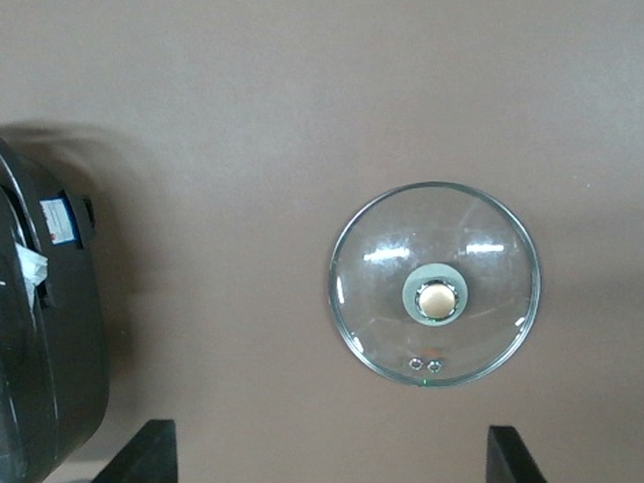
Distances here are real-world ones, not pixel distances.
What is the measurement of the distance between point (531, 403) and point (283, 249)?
0.35 metres

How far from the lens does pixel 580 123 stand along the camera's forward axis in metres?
0.56

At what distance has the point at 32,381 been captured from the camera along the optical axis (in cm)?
49.9

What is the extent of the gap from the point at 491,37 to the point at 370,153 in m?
0.18

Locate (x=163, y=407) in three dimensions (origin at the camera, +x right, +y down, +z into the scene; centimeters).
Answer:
(-19.6, 20.6, 66.8)

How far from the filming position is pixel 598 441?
23.54 inches

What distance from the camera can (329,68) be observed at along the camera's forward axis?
589mm

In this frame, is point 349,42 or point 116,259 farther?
point 116,259

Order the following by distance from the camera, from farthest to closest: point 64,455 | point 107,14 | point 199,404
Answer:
point 199,404 > point 107,14 > point 64,455

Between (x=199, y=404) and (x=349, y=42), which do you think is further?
(x=199, y=404)

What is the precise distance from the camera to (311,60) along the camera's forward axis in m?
0.59

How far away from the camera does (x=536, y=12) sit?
55.2 cm

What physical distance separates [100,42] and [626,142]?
598 mm

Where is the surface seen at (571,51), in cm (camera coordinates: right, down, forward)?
(26.8, -20.6, 55.2)

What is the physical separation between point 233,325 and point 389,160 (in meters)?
0.27

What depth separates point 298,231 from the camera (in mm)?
617

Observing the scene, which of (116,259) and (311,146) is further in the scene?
(116,259)

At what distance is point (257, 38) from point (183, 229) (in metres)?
0.23

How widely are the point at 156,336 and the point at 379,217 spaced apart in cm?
30.7

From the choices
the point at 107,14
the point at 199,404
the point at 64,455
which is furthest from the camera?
the point at 199,404

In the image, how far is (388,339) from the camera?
61.4 cm

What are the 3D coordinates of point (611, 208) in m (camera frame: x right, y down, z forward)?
(0.324, -0.038, 0.566)

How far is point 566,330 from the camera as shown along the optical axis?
1.931 feet
